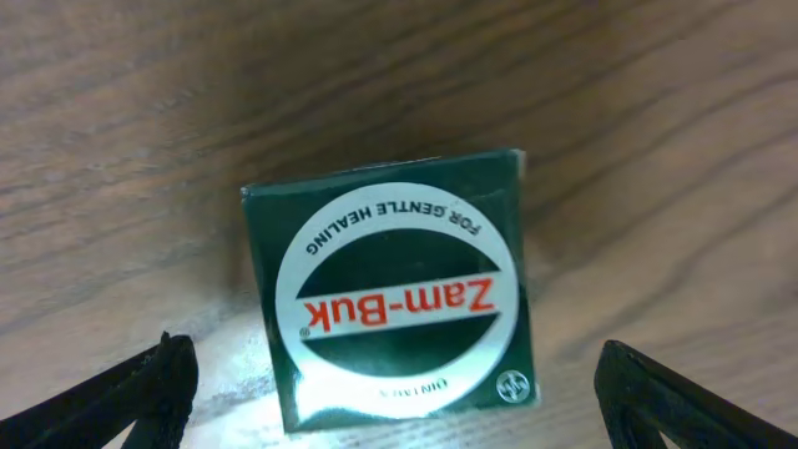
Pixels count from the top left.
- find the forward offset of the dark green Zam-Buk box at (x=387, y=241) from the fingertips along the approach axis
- 0.008 m.
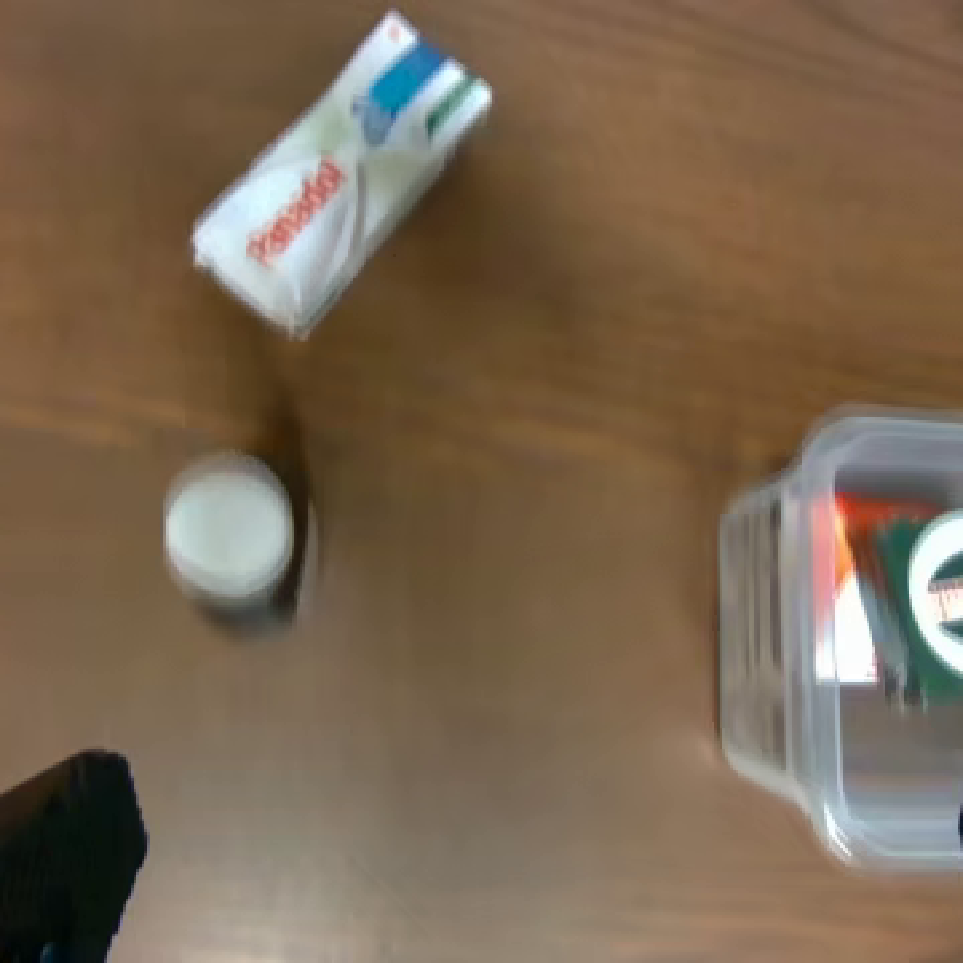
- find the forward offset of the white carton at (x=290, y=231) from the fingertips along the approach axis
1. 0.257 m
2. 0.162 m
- 1
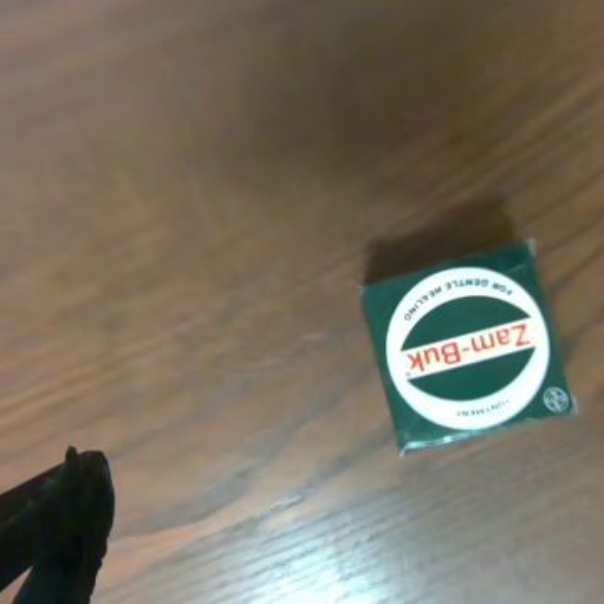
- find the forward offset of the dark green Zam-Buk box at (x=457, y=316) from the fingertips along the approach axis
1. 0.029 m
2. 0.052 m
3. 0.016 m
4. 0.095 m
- 4
